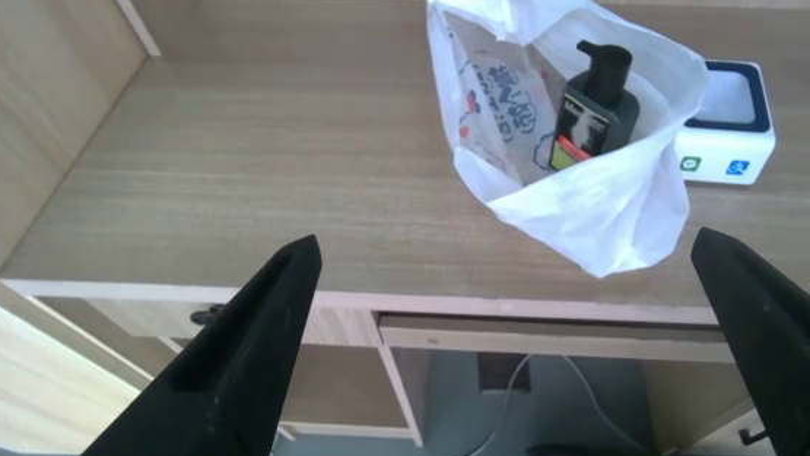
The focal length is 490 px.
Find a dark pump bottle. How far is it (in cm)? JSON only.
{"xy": [600, 108], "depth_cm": 38.0}
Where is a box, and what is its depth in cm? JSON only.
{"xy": [724, 145], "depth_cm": 42.7}
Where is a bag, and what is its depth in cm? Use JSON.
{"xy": [603, 209], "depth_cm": 34.5}
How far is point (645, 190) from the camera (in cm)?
38.2
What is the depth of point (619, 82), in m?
0.36
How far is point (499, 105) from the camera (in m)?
0.50
